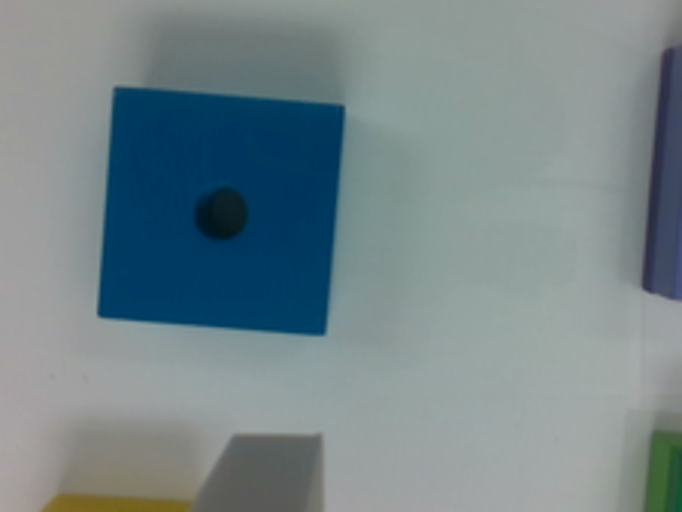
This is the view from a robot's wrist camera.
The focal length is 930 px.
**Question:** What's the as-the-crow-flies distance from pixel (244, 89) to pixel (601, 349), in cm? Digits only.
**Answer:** 14.2

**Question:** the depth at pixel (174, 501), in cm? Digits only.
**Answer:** 30.7

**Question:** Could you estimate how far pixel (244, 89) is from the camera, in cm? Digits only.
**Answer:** 29.7

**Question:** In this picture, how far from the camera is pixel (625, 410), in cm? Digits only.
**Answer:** 30.1

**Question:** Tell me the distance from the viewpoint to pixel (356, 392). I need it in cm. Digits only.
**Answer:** 30.3

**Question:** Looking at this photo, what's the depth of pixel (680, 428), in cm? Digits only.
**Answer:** 30.1

